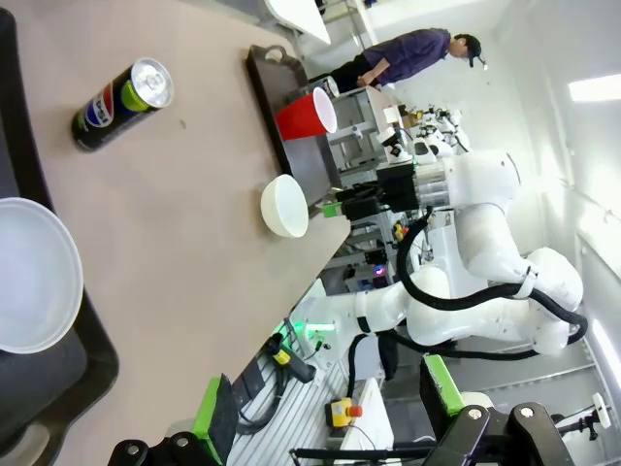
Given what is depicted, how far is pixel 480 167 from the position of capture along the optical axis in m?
0.446

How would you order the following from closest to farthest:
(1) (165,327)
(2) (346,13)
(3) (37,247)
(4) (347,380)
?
(3) (37,247) < (1) (165,327) < (4) (347,380) < (2) (346,13)

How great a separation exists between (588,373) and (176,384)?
436.7cm

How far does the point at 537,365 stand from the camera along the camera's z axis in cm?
335.7

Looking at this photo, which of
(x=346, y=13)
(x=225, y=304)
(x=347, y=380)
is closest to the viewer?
(x=225, y=304)

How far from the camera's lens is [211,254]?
1.795ft

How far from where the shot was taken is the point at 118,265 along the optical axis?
1.191ft

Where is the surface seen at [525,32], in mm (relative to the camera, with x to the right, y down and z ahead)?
(2411, -2252, 2783)

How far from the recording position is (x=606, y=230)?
8.148ft

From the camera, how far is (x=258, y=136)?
75.9 cm

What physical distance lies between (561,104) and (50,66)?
4.006 meters

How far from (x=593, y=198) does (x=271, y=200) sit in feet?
11.728

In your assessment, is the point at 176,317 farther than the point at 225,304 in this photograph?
No

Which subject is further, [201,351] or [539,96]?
[539,96]

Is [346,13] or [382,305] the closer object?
[382,305]

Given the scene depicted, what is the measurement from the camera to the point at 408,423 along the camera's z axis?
3.279 m

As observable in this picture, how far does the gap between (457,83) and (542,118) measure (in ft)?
3.535

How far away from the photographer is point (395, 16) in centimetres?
286.2

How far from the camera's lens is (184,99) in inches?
20.77

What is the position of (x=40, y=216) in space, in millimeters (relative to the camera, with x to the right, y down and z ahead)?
(-215, -19, 232)

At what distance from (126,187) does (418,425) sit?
3.746m

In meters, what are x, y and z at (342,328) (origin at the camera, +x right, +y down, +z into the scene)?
(0.112, 0.249, 0.974)

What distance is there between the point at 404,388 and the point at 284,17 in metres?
3.835
